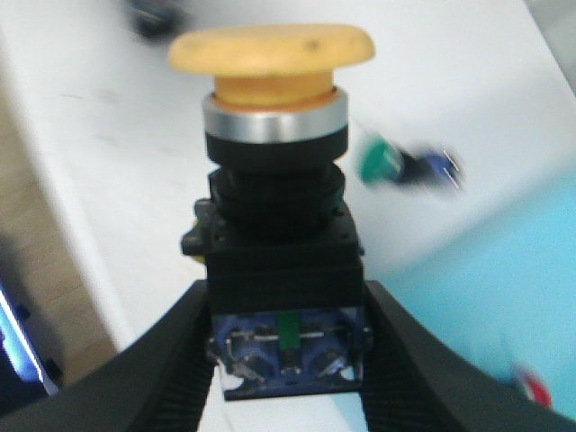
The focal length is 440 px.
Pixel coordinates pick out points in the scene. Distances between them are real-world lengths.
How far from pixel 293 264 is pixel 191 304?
24 mm

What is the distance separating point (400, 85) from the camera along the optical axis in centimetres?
39.9

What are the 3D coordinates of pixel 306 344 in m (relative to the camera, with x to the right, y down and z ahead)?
(0.005, 0.030, 0.097)

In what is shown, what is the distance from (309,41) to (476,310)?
345 millimetres

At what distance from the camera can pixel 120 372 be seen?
0.236ft

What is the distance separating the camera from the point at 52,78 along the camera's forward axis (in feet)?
1.001

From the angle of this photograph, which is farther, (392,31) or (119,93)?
(392,31)

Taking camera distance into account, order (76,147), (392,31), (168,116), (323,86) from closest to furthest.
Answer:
1. (323,86)
2. (76,147)
3. (168,116)
4. (392,31)

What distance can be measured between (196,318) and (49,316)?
0.940m

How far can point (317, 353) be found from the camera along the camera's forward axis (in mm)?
97

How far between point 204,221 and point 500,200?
373 millimetres

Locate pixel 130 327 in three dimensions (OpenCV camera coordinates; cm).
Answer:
(-10.0, 7.9, 28.9)

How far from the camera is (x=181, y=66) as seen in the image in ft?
0.267

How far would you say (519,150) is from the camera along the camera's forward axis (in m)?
0.427

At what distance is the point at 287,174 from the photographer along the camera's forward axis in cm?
8.8

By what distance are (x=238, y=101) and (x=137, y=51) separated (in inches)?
10.93

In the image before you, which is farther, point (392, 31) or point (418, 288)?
point (392, 31)

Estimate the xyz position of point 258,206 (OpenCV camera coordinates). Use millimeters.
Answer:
(-5, 0, 89)

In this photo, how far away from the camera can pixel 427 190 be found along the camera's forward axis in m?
0.383

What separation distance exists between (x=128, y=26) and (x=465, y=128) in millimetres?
300

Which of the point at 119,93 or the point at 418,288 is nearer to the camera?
the point at 119,93

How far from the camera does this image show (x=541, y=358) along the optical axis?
0.376 meters

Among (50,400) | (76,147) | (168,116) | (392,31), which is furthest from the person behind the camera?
(392,31)
